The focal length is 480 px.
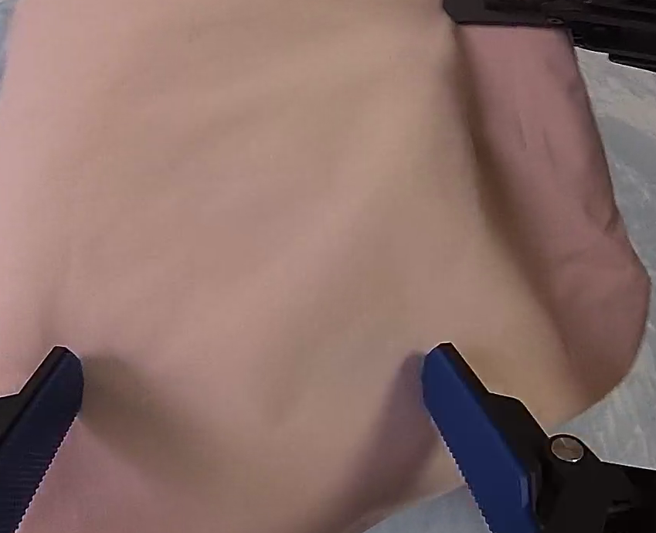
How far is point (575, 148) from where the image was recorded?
0.144 m

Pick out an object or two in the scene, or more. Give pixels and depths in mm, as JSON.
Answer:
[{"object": "pale pink folded garment", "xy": [261, 171], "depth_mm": 124}]

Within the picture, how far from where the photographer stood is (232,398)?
0.358ft

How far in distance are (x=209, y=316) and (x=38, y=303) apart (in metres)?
0.048

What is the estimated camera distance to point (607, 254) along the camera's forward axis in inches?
5.54

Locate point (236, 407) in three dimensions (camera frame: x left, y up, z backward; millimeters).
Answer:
(21, -34, -109)

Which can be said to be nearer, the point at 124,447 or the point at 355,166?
the point at 124,447

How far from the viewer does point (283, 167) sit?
0.125 metres

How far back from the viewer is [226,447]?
0.107 meters

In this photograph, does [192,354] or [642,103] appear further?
[642,103]

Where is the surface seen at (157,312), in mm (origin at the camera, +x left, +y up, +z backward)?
(42, -12, -112)

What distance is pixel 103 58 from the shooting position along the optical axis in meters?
0.127

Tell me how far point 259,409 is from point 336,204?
5.6 cm

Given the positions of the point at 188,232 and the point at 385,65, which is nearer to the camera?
the point at 188,232

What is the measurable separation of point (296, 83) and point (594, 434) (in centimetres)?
27.2

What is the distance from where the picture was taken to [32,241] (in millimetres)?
114

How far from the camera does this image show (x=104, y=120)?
12.1 centimetres

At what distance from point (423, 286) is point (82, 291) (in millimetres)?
90
